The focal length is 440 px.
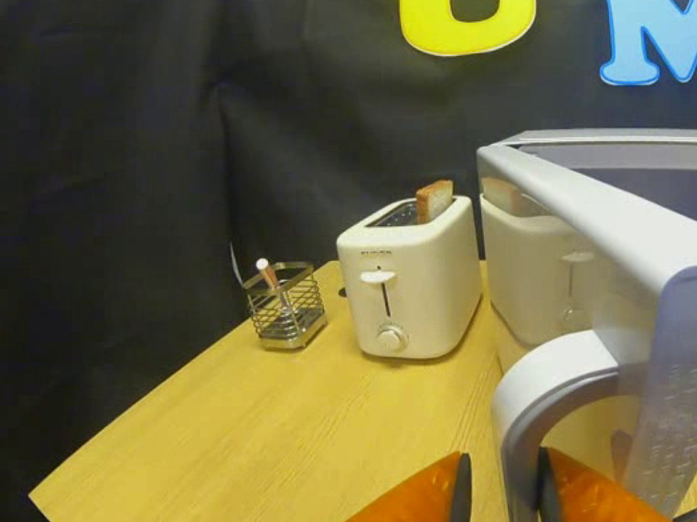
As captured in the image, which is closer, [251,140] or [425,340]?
[425,340]

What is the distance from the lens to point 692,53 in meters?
0.512

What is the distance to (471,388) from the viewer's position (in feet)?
1.297

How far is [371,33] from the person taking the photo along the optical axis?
0.791 m

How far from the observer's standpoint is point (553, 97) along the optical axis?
2.212 ft

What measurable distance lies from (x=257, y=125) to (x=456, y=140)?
0.460 meters

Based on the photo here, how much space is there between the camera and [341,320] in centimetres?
64.0

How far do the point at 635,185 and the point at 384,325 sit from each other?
0.314 meters

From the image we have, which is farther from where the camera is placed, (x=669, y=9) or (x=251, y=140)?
(x=251, y=140)

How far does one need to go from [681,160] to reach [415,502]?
1.177 ft

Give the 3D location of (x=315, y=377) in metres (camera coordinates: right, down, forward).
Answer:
(-0.045, 0.151, 0.491)

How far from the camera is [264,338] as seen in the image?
1.946 feet

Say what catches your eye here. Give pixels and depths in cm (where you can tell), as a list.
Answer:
- small wire basket (287, 304)
- microwave door (648, 293)
- light wooden table (276, 442): 38.2 cm
- white toaster (411, 288): 44.6 cm

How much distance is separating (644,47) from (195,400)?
0.941 m

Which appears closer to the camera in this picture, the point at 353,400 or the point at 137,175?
the point at 353,400

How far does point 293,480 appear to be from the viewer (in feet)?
1.067

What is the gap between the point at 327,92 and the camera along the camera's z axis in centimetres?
86.5

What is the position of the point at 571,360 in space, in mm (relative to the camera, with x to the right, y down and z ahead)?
(62, 33, 109)
